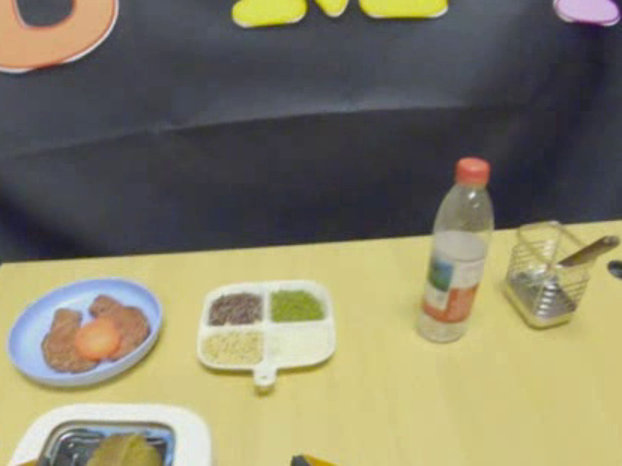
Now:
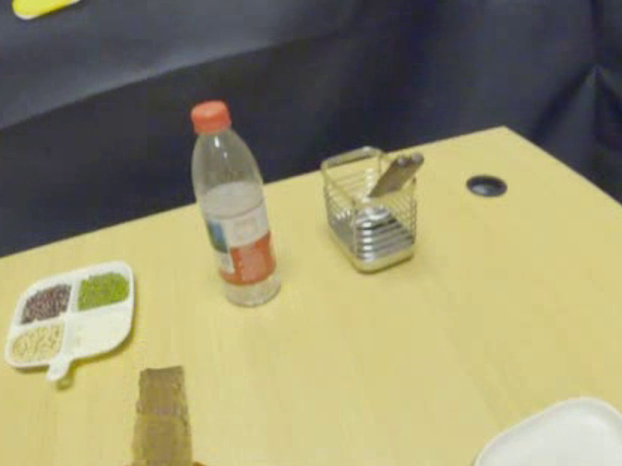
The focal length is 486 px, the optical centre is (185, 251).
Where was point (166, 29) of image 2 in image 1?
[369, 69]
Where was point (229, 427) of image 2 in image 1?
[432, 443]
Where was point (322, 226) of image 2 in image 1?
[500, 281]
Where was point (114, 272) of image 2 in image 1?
[306, 291]
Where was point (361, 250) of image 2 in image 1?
[537, 307]
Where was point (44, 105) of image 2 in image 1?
[245, 115]
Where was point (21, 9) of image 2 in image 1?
[240, 16]
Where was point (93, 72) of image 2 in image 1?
[301, 94]
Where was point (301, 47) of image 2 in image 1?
[482, 111]
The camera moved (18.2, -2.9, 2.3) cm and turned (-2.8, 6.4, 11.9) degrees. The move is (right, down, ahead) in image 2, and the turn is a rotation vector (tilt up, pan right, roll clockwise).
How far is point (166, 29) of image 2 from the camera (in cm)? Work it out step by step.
Same point in image 1: (369, 69)
Lens distortion: too large to triangulate
Depth ≈ 67.9 cm
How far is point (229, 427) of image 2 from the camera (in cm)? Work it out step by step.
Same point in image 1: (432, 443)
Lens distortion: too large to triangulate
Depth ≈ 37.6 cm
